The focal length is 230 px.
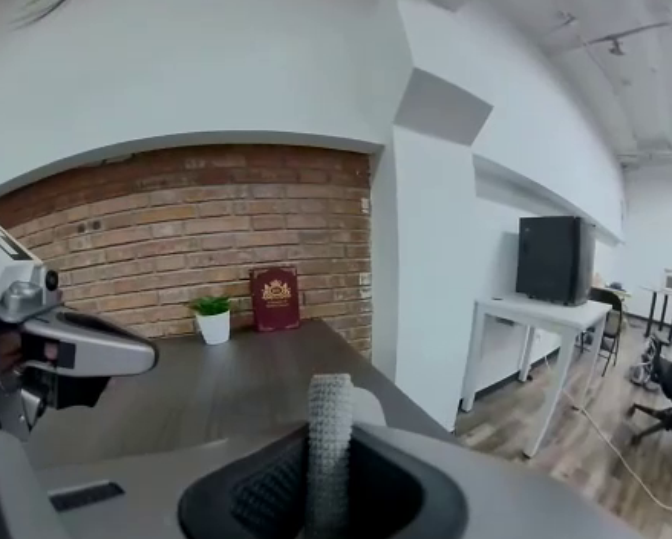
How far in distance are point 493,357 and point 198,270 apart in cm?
179.5

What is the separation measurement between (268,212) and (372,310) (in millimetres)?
586

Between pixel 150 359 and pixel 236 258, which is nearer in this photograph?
pixel 150 359

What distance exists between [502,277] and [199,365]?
1.608 metres

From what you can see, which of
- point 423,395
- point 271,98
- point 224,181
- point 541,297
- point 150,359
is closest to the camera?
point 150,359

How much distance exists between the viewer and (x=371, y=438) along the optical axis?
0.072 meters

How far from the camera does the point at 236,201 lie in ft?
2.629

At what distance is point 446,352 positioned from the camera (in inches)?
35.97

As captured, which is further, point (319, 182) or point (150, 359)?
point (319, 182)

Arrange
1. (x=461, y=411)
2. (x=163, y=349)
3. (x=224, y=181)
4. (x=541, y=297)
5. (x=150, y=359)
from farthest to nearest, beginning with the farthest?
(x=461, y=411), (x=541, y=297), (x=224, y=181), (x=163, y=349), (x=150, y=359)

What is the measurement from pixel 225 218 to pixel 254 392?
2.062ft

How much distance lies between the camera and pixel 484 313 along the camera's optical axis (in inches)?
44.96

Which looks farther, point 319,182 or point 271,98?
point 319,182

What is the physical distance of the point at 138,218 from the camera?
2.238 feet

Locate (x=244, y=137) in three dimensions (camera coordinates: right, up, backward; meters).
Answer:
(-0.301, 0.455, -0.717)

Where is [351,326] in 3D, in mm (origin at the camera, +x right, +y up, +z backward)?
(67, -245, -970)

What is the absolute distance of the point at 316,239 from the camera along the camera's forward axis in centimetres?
90.4

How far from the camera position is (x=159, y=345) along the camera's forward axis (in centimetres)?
63.9

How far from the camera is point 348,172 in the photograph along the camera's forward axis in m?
0.937

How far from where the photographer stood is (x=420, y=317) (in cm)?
85.2

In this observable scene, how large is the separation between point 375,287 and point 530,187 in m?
1.326

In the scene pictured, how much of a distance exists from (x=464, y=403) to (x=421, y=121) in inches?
61.29

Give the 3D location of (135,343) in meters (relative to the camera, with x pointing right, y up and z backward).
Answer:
(-0.152, -0.050, -0.134)
